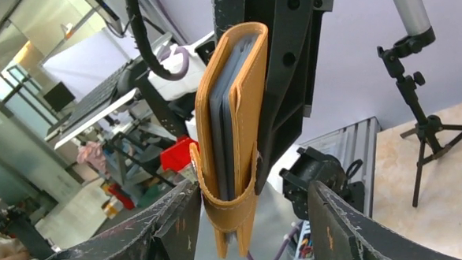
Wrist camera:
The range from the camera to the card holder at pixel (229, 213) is 151 mm.
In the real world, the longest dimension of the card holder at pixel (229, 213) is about 116 mm.
